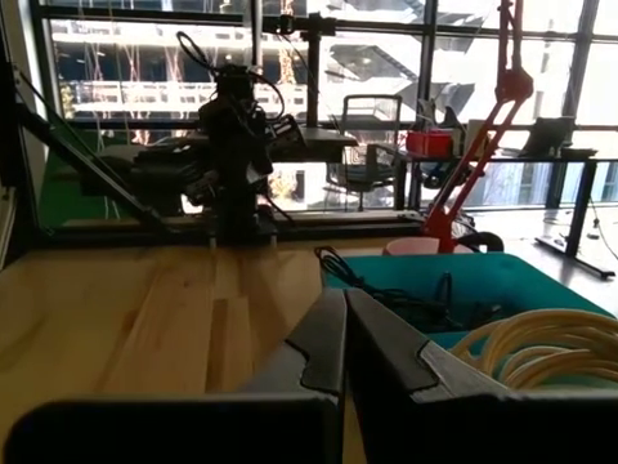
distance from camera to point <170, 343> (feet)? 1.5 ft.
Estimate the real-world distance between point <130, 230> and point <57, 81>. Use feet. 10.4 ft.
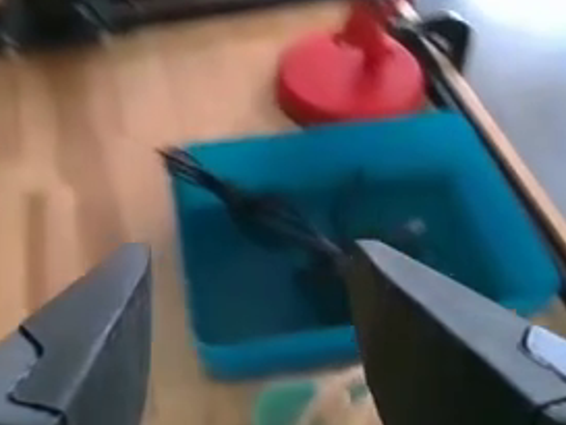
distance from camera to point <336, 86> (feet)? 2.2 ft.
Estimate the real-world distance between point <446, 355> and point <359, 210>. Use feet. 1.7 ft.
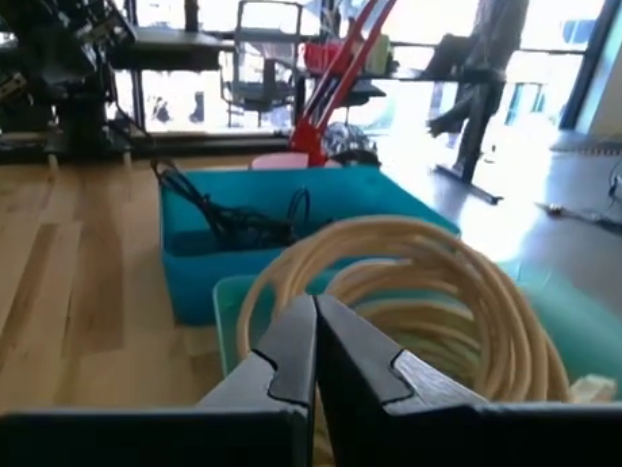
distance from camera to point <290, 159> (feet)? 2.1 ft.
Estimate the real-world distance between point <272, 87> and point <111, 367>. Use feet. 10.2 ft.
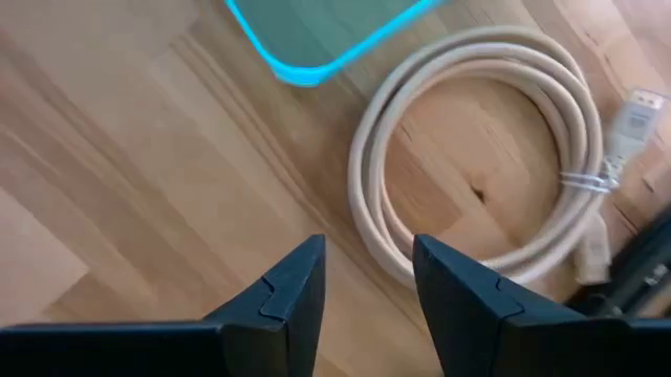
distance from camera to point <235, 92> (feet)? 0.6 ft.
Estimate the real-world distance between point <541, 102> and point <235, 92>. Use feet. 0.6 ft.
